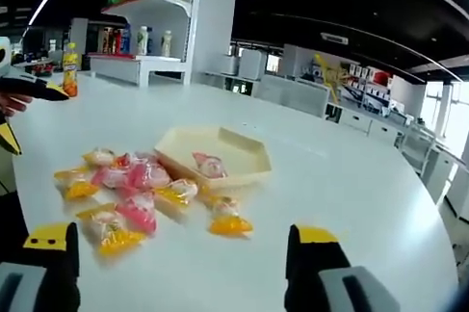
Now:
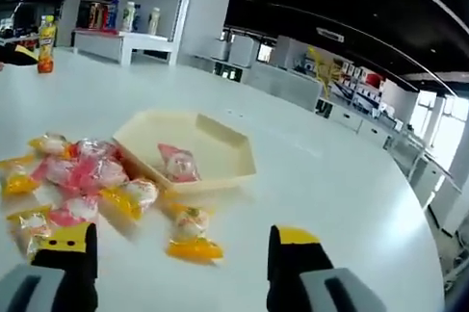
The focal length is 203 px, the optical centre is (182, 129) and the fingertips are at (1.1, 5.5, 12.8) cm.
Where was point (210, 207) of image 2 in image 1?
[238, 197]
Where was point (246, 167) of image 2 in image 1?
[263, 165]
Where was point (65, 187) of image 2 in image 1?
[124, 187]
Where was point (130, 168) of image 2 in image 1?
[172, 171]
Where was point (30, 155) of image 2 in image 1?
[83, 167]
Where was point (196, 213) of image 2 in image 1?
[229, 200]
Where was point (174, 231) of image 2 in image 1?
[213, 214]
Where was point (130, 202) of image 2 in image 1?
[178, 195]
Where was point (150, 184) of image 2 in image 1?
[192, 182]
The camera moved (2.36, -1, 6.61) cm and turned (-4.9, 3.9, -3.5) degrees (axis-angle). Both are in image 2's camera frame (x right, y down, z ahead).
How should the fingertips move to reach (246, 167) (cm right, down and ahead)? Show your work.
Same point in image 1: (263, 165)
Lens distortion: too large to triangulate
Estimated depth ≈ 27.2 cm
Right of the camera ≈ 8.9 cm
Down from the camera ≈ 5.3 cm
From the fingertips = (right, down, depth) - fingertips = (8.9, 5.3, 27.2) - (1.1, 5.5, 12.8) = (7.8, -0.2, 14.4) cm
Would closing now pinch that exact spot? no
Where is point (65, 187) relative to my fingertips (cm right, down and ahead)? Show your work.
Same point in image 1: (124, 187)
Lens distortion: too large to triangulate
Estimated depth ≈ 17.6 cm
Right of the camera ≈ -12.0 cm
Down from the camera ≈ 5.9 cm
From the fingertips = (right, down, depth) - fingertips = (-12.0, 5.9, 17.6) - (1.1, 5.5, 12.8) = (-13.1, 0.4, 4.8) cm
Would closing now pinch that exact spot? no
